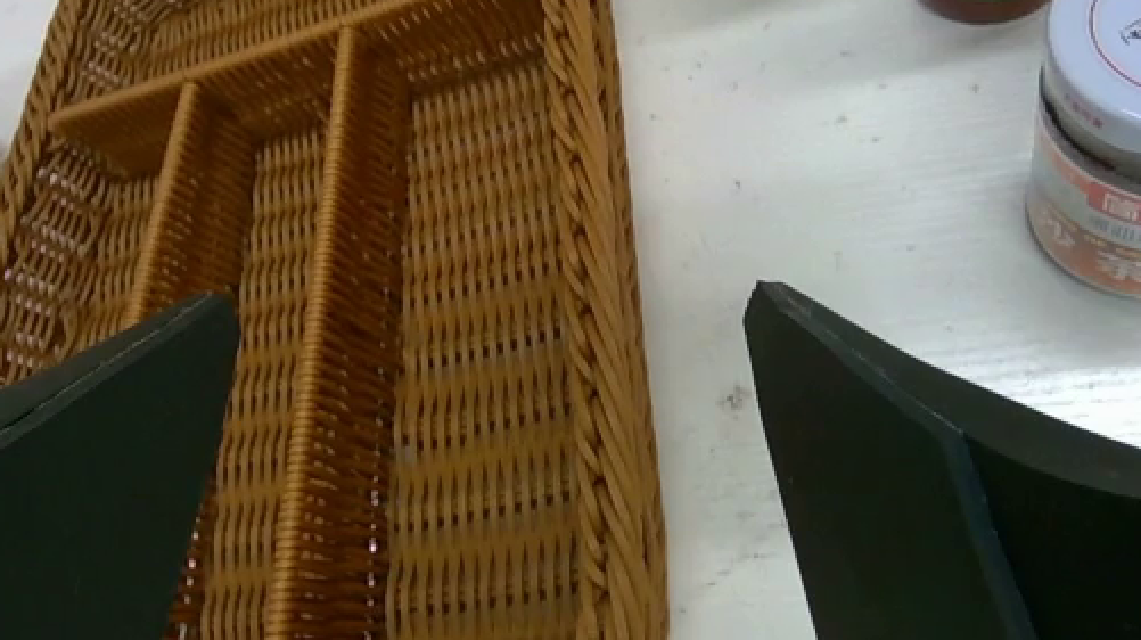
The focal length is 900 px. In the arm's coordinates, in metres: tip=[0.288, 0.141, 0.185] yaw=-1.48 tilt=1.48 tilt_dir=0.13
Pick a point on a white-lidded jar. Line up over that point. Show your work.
White-lidded jar: at (1135, 197)
Going straight down, the gripper lands at: (732, 527)
Gap right in the picture ≈ 0.120 m
Gap up in the picture ≈ 0.049 m
Picture right, in the arm's axes = (cos(yaw), sin(yaw)) = (cos(-1.48), sin(-1.48)) = (0.091, -0.996)
Picture up, in the arm's axes = (-sin(yaw), cos(yaw)) = (0.996, 0.091)
Move = gap right × picture right + gap up × picture up = 0.120 × (0.091, -0.996) + 0.049 × (0.996, 0.091) = (0.060, -0.115) m
Goal = tip + move = (0.288, 0.141) + (0.060, -0.115) = (0.348, 0.026) m
Length of the move = √(0.060² + (-0.115)²) = 0.130 m
Lined up already (within 0.02 m)? 0.130 ≥ 0.02, so no
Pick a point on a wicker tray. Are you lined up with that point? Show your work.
Wicker tray: at (440, 422)
Going straight down, the gripper lands at: (732, 527)
Gap right in the picture ≈ -0.096 m
Gap up in the picture ≈ 0.044 m
Picture right, in the arm's axes = (cos(yaw), sin(yaw)) = (cos(-1.48), sin(-1.48)) = (0.091, -0.996)
Picture up, in the arm's axes = (-sin(yaw), cos(yaw)) = (0.996, 0.091)
Move = gap right × picture right + gap up × picture up = -0.096 × (0.091, -0.996) + 0.044 × (0.996, 0.091) = (0.035, 0.100) m
Goal = tip + move = (0.288, 0.141) + (0.035, 0.100) = (0.323, 0.241) m
Length of the move = √(0.035² + 0.100²) = 0.106 m
Lined up (within 0.02 m)? 0.106 ≥ 0.02, so no
